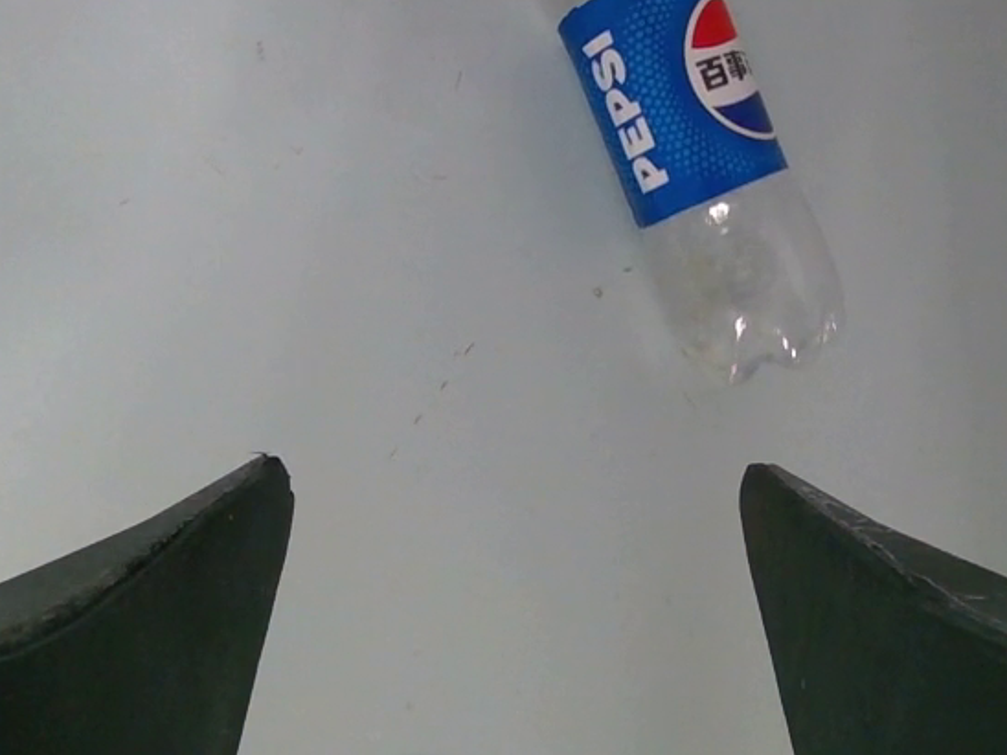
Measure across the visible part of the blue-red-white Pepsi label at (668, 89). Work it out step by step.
True size ≈ 5.4 cm
Opposite edges: (596, 119), (746, 57)
Size in pixels = √((746 - 596)² + (119 - 57)²) = 162 px
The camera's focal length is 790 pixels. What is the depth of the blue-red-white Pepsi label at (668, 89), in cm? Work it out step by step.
Depth = focal length · true size / size in pixels = 790 · 5.4 / 162 = 26.3 cm
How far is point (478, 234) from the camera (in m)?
0.287
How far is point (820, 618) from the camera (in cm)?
10.9
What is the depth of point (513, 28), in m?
0.291
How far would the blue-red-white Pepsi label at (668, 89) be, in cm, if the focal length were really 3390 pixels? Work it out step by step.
Depth = focal length · true size / size in pixels = 3390 · 5.4 / 162 = 113.0 cm
